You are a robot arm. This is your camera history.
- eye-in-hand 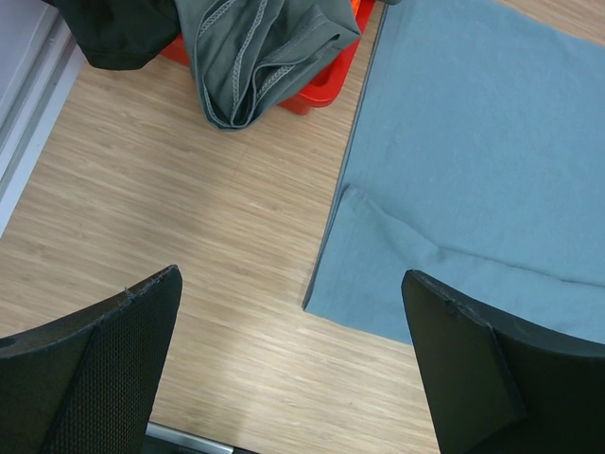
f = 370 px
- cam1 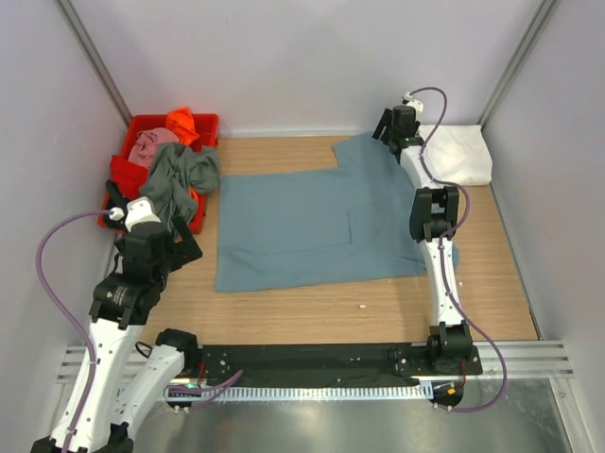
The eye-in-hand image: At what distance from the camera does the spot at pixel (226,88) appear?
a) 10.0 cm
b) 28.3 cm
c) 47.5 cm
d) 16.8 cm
b
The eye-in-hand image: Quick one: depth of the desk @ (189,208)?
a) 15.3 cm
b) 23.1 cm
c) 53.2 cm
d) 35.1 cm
d
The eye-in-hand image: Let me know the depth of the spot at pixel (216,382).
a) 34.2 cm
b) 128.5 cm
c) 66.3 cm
a
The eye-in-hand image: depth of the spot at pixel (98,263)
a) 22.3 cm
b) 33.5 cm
b
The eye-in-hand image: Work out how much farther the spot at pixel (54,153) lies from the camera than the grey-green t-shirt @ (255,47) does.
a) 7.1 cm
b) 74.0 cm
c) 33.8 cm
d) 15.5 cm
a
